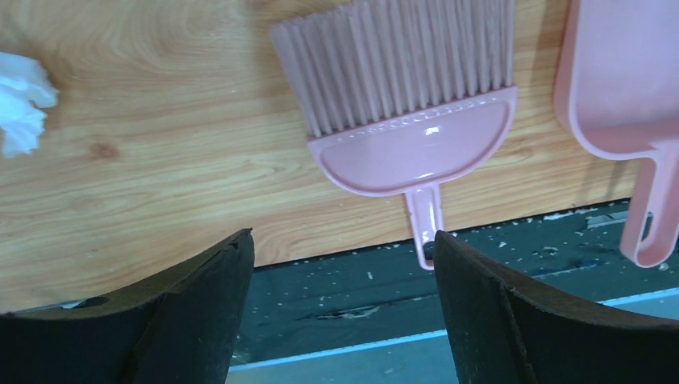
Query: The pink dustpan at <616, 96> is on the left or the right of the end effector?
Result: right
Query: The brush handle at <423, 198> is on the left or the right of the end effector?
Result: right
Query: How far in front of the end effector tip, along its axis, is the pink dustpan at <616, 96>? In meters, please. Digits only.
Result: 0.095
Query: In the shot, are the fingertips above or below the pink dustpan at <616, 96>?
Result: below
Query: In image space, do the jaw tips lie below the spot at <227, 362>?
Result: no
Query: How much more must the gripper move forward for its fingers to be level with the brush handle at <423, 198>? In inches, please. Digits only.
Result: 2.6
